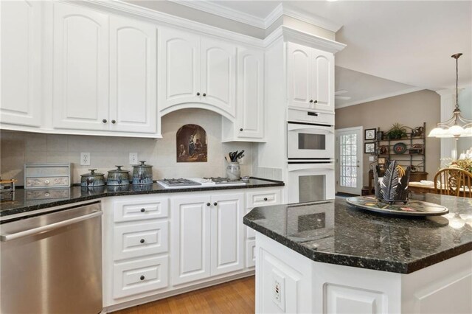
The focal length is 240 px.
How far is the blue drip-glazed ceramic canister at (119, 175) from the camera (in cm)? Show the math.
Endpoints: (106, 175), (130, 175)
Physical size ≈ 20.3 cm
Size in pixels = 130 - 106 = 24 px
Distance = focal length · physical size / size in pixels = 240 · 20.3 / 24 = 203.0 cm
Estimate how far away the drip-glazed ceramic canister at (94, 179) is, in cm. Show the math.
Endpoints: (80, 178), (105, 178)
Physical size ≈ 20.7 cm
Size in pixels = 105 - 80 = 25 px
Distance = focal length · physical size / size in pixels = 240 · 20.7 / 25 = 198.7 cm
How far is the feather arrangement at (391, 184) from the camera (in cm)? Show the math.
Endpoints: (392, 160), (392, 203)
Physical size ≈ 20.8 cm
Size in pixels = 203 - 160 = 43 px
Distance = focal length · physical size / size in pixels = 240 · 20.8 / 43 = 116.1 cm
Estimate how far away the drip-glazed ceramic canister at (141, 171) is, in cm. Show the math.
Endpoints: (142, 160), (142, 185)
Physical size ≈ 22.2 cm
Size in pixels = 185 - 160 = 25 px
Distance = focal length · physical size / size in pixels = 240 · 22.2 / 25 = 213.1 cm
